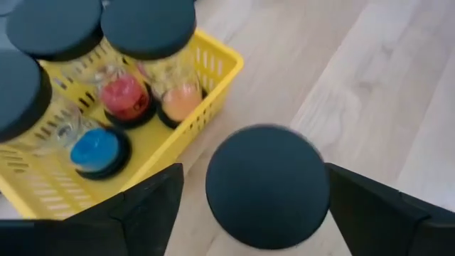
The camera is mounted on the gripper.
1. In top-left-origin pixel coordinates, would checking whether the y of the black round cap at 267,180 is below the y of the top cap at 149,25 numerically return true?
No
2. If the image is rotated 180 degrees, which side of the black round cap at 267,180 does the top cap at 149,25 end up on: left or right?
Right
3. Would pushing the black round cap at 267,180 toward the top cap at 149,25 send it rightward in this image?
No
